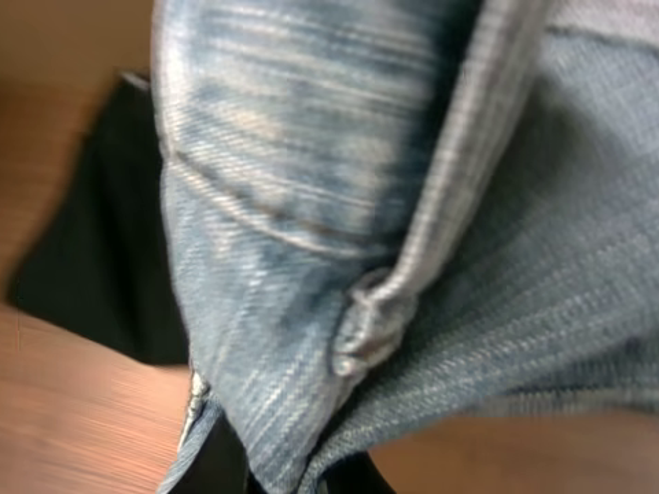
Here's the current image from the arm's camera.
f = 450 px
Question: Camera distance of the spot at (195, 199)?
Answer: 11.6 centimetres

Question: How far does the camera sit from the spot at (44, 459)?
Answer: 37.9 centimetres

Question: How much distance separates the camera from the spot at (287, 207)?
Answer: 11.1 centimetres

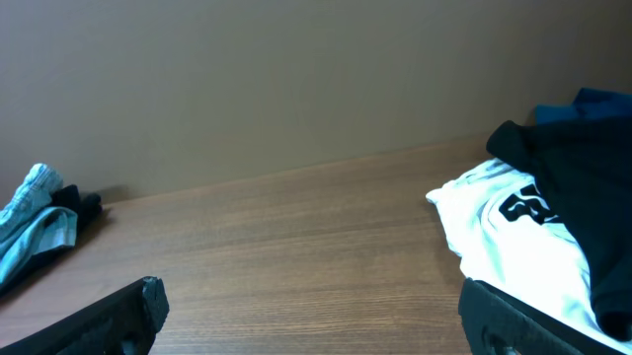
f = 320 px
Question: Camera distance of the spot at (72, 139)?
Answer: 67.4 centimetres

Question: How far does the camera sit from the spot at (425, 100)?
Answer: 55.5 centimetres

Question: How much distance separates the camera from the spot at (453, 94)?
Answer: 54.5 centimetres

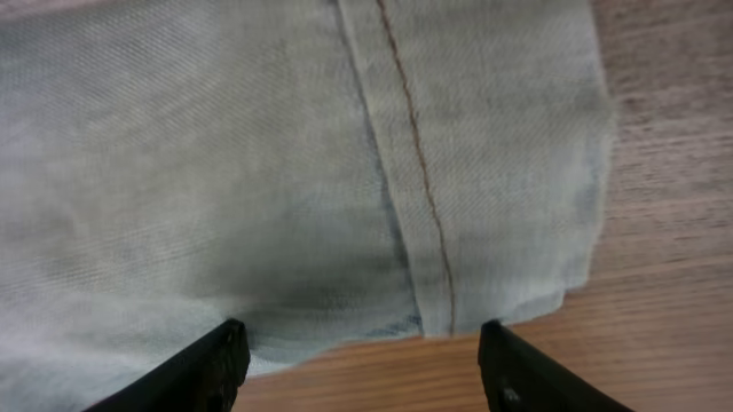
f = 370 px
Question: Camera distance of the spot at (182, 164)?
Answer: 10.0 centimetres

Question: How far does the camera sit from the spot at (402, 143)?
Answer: 9.6 centimetres

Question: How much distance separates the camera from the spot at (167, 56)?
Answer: 8.5 centimetres

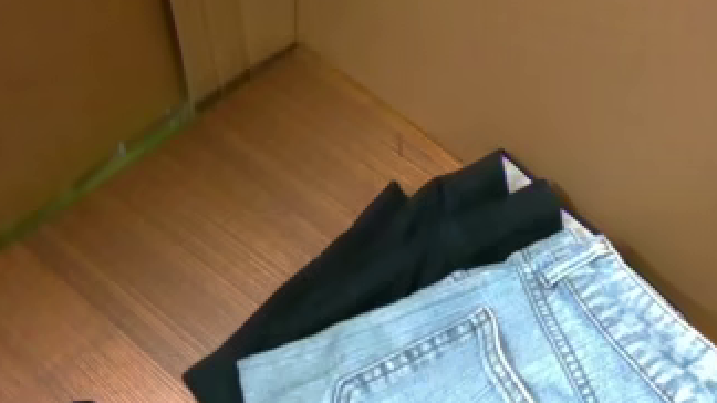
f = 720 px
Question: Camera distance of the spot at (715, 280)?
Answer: 46.3 centimetres

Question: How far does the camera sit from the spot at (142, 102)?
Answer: 59.7 centimetres

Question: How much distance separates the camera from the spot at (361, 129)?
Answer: 62.9 centimetres

